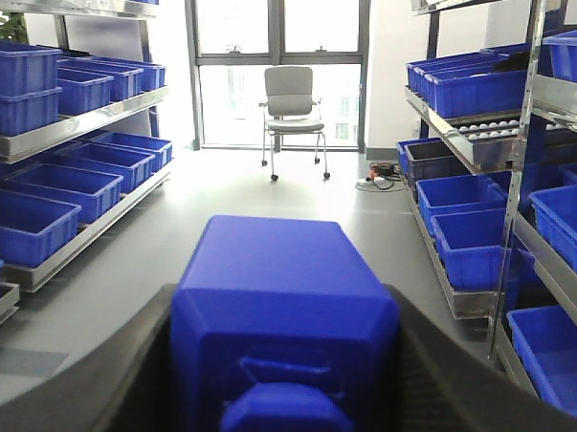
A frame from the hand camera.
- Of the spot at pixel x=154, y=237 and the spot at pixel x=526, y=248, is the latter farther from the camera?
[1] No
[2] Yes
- [1]
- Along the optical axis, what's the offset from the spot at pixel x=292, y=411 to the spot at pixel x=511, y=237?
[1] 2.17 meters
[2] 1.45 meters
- [2]
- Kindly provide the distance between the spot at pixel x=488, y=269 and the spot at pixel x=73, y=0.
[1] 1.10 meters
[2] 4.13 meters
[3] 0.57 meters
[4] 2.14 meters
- [4]
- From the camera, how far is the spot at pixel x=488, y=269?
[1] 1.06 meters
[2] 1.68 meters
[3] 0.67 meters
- [2]
